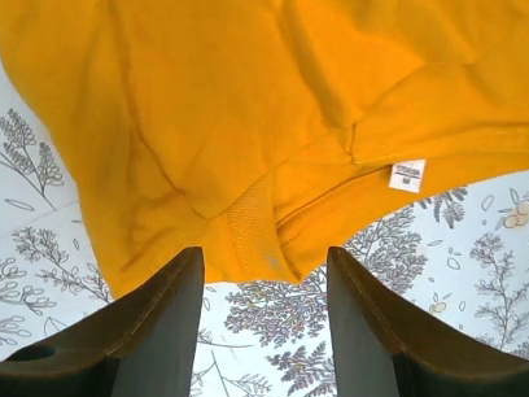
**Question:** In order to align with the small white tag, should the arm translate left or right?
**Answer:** Right.

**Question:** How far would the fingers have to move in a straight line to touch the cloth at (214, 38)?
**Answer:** Approx. 7.4 cm.

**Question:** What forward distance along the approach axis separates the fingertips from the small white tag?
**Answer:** Approx. 6.6 cm.

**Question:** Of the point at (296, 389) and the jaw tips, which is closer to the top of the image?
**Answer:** The jaw tips.

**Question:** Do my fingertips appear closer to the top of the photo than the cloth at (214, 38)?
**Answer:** No.

